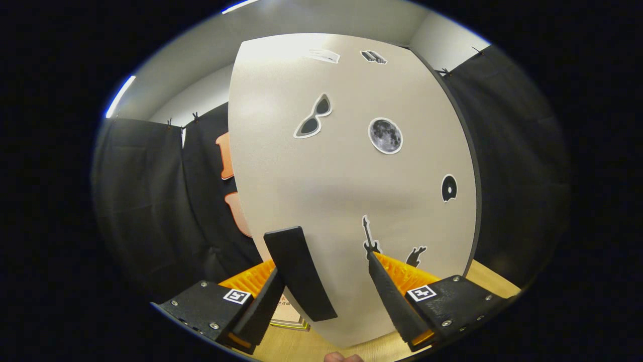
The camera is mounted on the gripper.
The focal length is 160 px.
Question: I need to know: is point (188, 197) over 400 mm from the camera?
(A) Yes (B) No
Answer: A

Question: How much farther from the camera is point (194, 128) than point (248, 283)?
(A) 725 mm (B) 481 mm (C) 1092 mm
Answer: A

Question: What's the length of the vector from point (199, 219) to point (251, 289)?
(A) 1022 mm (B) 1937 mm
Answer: A

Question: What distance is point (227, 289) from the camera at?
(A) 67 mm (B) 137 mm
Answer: A

